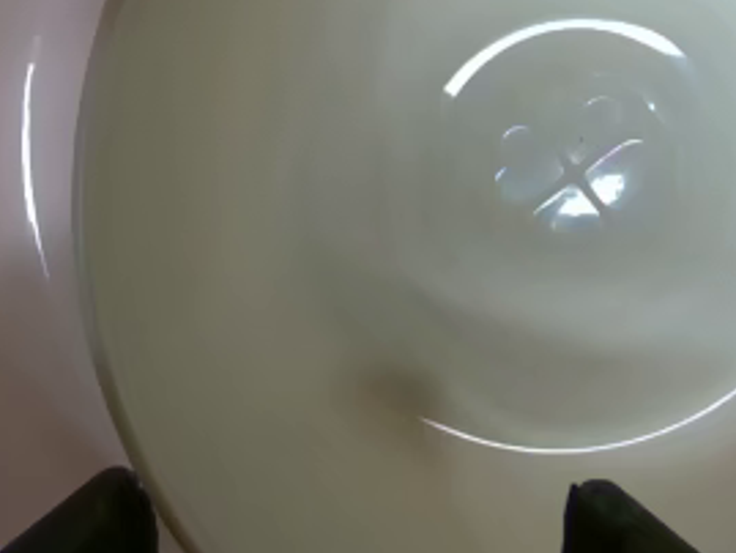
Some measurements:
depth at the point at x=636, y=250: 13.2 centimetres.
the point at x=586, y=464 observed depth: 14.0 centimetres.
the point at x=299, y=261 depth (from camera): 13.1 centimetres.
spatial distance the point at x=548, y=507 to the point at x=299, y=261: 5.4 centimetres.
camera depth of the point at x=294, y=146: 12.7 centimetres.
the point at x=198, y=288 z distance from camera: 13.3 centimetres.
d(the point at x=198, y=288, the point at x=586, y=464): 6.5 centimetres.
